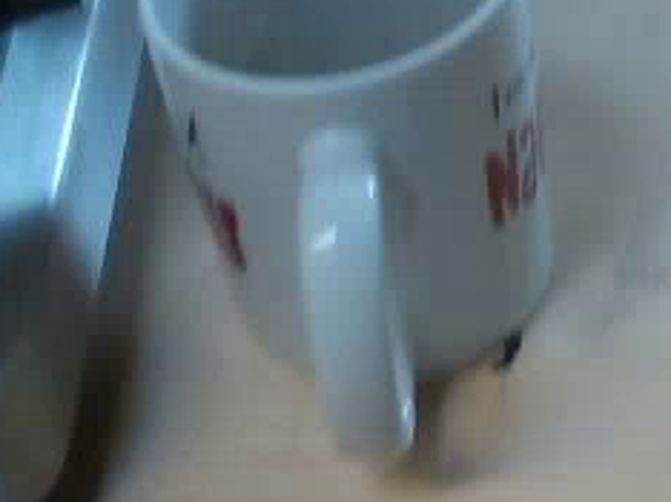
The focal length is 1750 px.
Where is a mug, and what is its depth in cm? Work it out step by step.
Location: (354, 124)
Opposite edges: (200, 200), (538, 100)
Size in the image = √((538 − 200)² + (200 − 100)²) = 352 px
Real size ≈ 7.6 cm
Distance = focal length × real size / size in the image = 1750 × 7.6 / 352 = 37.8 cm
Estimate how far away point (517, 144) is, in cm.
37.6
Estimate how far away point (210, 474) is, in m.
0.404
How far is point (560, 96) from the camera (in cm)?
46.7
